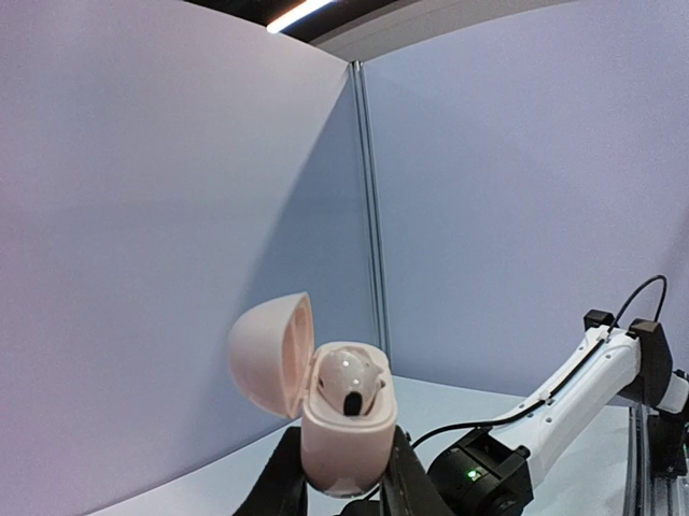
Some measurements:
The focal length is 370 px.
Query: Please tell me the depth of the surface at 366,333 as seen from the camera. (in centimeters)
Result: Around 104.2 cm.
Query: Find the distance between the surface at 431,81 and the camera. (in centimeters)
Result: Depth: 88.5 cm.
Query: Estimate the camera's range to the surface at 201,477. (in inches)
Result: 22.4 in from the camera.
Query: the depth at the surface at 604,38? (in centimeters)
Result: It's about 57.5 cm away.
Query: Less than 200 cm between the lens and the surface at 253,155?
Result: yep
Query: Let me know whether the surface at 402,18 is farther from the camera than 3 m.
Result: nope
